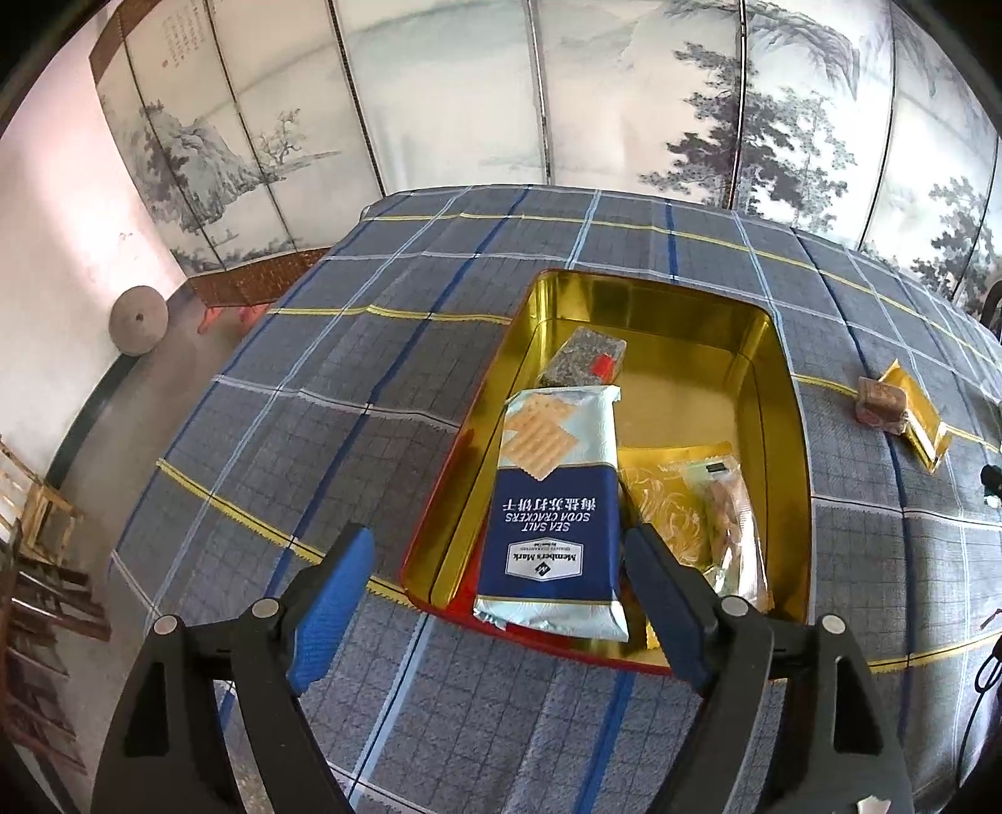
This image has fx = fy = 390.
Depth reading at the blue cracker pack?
~142 mm
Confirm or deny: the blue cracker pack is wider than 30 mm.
yes
